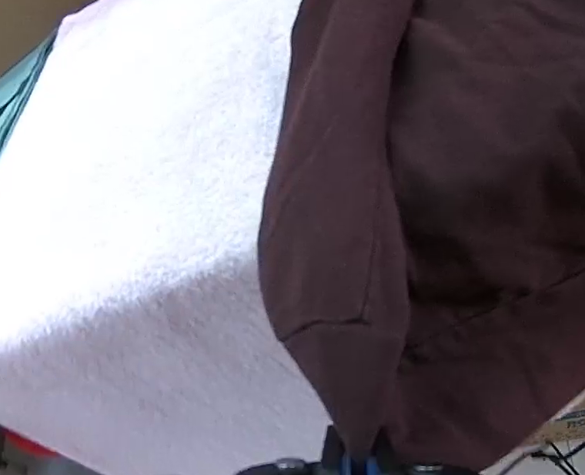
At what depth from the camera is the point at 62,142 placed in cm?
36.4

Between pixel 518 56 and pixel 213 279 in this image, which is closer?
pixel 518 56

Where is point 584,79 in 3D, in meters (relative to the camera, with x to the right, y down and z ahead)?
(0.099, -0.058, 0.177)

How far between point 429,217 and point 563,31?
0.093 m

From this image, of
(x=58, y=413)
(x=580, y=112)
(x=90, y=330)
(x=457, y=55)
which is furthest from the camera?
(x=58, y=413)

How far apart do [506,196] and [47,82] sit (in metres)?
0.434

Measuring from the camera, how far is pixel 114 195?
0.926 feet

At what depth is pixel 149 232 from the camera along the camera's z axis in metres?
0.246

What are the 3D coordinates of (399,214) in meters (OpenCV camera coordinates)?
(0.034, -0.008, 0.185)

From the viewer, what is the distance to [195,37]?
1.166 feet

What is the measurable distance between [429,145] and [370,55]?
48 millimetres

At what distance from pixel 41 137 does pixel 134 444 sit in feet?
0.747

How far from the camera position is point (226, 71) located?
0.301 meters

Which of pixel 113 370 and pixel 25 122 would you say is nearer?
pixel 113 370

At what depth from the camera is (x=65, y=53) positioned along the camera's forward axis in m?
0.500

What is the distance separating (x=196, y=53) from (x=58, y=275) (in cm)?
15.8

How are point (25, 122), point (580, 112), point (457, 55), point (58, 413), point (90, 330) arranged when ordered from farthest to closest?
1. point (25, 122)
2. point (58, 413)
3. point (90, 330)
4. point (457, 55)
5. point (580, 112)

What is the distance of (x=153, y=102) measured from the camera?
1.063 feet

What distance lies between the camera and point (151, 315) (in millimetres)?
251

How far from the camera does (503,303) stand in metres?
0.181

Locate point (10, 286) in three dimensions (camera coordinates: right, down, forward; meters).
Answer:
(-0.155, 0.023, 0.289)

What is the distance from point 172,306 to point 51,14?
1.804 ft
